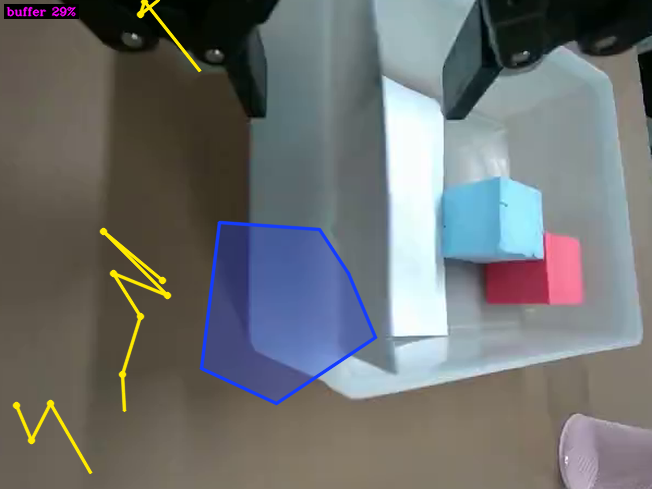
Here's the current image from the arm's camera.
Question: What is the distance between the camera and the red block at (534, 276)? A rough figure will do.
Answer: Roughly 361 mm.

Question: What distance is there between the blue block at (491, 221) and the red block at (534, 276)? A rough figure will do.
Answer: Roughly 74 mm.

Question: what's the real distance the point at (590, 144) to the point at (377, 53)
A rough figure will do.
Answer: Roughly 319 mm.

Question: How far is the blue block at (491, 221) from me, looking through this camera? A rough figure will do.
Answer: Roughly 331 mm.

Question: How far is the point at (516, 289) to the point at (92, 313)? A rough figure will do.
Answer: Roughly 330 mm.

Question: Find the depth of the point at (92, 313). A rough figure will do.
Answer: Roughly 217 mm.

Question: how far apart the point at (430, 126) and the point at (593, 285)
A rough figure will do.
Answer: Roughly 208 mm.

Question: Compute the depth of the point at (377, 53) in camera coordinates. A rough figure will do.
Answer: Roughly 169 mm.

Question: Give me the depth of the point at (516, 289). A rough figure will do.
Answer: Roughly 375 mm.

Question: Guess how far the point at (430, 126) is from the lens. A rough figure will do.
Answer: Roughly 380 mm.

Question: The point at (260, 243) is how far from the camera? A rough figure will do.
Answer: Roughly 256 mm.

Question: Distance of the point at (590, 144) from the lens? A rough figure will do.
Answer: Roughly 391 mm.

